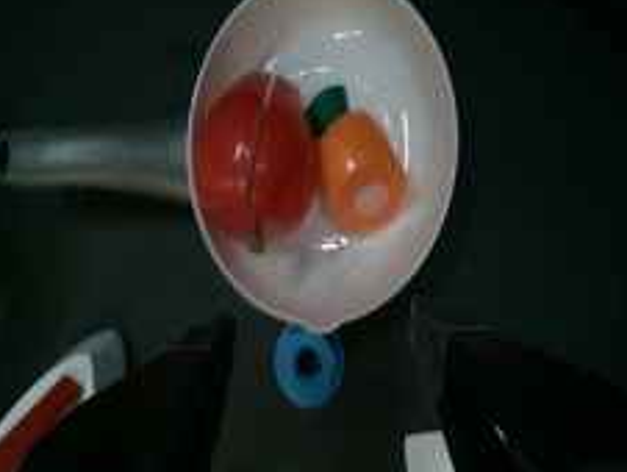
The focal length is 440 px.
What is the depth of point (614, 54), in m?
0.19
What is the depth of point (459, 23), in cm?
20.1
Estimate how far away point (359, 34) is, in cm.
18.3
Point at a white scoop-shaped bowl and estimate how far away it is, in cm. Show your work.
Location: (317, 23)
Opposite edges: (194, 94), (449, 196)
Apparent size = √((449 - 194)² + (196 - 94)²) = 275 px
Actual size ≈ 10.9 cm
Depth = focal length · actual size / apparent size = 440 · 10.9 / 275 = 17.4 cm
